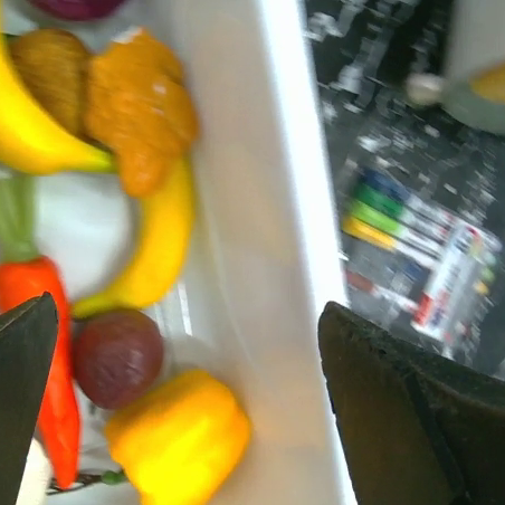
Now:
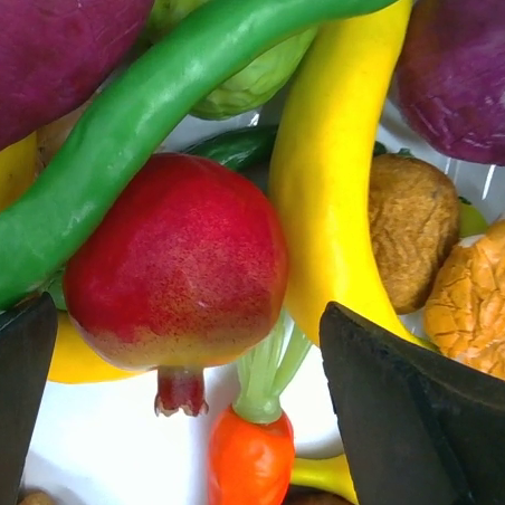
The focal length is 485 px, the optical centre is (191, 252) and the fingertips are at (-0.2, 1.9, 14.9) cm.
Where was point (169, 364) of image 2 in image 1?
out of view
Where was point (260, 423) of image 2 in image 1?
[21, 262]
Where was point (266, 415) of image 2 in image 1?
[23, 254]
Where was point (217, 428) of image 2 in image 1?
out of view
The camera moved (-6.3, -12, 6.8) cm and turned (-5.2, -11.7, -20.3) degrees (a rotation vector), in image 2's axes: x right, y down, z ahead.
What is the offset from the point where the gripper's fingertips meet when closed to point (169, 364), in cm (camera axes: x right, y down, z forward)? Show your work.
In image 1: out of view, so can't triangulate
Depth by eye: about 13.9 cm
Right of the camera = (x - centre x) * depth / focal length = (169 - 191) * 13.9 / 485 = -0.6 cm
Down from the camera = (y - centre y) * depth / focal length = (364 - 252) * 13.9 / 485 = 3.2 cm
Offset = (right, down, depth) - fingertips = (-0.6, 3.2, 13.9) - (-0.2, 1.9, 14.9) = (-0.4, 1.3, -1.0) cm
Is that point where the fingertips would close? yes
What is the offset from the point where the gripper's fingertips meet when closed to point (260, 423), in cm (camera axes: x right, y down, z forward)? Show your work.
In image 1: (21, 262)
Lens distortion: small
Corrected for the turn = (21, 262) rotated by (5.2, 11.7, 20.3) degrees = (138, 179)
Shift in y = 179 - 423 = -244 px
Pixels from centre = 179 - 252 = -73 px
Depth = (focal length * move down - pixels from centre * move ahead) / shift = (485 * (-12) - (-73) * 6.8) / (-244) = (-5820 - (-496.4)) / (-244) = -5323.6 / (-244) = 21.8 cm
Right of the camera = (x - centre x) * depth / focal length = (260 - 191) * 21.8 / 485 = 3.1 cm
Down from the camera = (y - centre y) * depth / focal length = (423 - 252) * 21.8 / 485 = 7.7 cm
Offset = (right, down, depth) - fingertips = (3.1, 7.7, 21.8) - (-0.2, 1.9, 14.9) = (3.3, 5.8, 6.9) cm
Is that point where the fingertips would close? no
